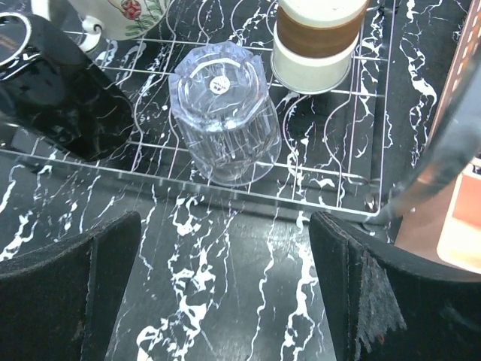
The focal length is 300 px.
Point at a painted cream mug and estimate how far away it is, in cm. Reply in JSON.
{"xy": [110, 19], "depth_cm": 29.7}
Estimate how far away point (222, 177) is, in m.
0.256
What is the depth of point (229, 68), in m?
0.193
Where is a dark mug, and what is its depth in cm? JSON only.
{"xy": [55, 93], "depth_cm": 21.2}
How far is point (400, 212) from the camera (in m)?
0.217
